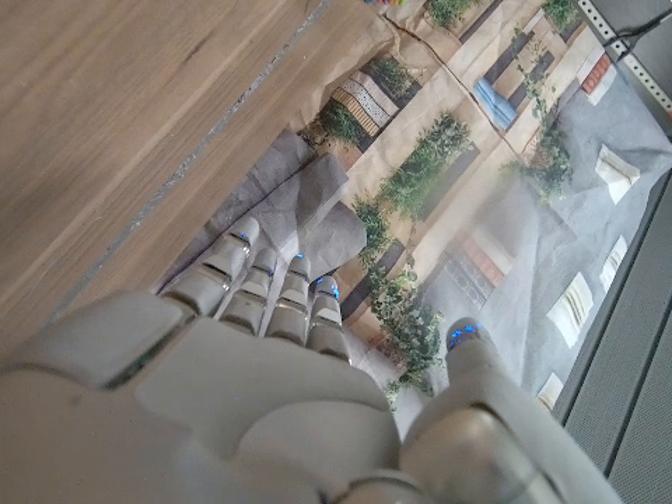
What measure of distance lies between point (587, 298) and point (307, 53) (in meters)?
0.81

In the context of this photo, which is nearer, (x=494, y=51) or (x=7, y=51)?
(x=7, y=51)

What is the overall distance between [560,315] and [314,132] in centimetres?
67.3

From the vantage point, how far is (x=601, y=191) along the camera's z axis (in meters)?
0.83

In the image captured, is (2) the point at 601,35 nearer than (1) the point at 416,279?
No

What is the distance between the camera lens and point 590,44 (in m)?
0.93

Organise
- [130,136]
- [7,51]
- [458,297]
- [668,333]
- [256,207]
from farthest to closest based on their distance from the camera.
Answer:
[668,333] > [458,297] > [256,207] > [130,136] > [7,51]

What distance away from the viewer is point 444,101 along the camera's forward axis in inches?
28.57

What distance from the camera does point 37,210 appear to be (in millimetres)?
170

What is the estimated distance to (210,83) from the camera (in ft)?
0.85

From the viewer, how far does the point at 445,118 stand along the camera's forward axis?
71.9cm

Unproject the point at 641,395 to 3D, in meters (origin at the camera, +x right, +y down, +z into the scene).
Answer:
(1.146, 0.504, 1.257)

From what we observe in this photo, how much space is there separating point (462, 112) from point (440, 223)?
238mm

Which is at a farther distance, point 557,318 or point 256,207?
point 557,318

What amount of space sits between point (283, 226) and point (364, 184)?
18.5 centimetres

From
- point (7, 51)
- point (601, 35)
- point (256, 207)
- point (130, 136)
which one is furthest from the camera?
point (601, 35)

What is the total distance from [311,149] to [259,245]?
210 mm

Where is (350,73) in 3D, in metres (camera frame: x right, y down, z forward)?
(0.028, -0.352, 0.682)

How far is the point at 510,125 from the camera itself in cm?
77.4

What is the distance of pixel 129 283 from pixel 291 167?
359 millimetres

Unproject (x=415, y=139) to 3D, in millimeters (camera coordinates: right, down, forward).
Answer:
(167, -224, 696)

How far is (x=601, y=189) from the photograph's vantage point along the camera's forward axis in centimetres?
83.1

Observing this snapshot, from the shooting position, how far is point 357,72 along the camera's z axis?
686mm
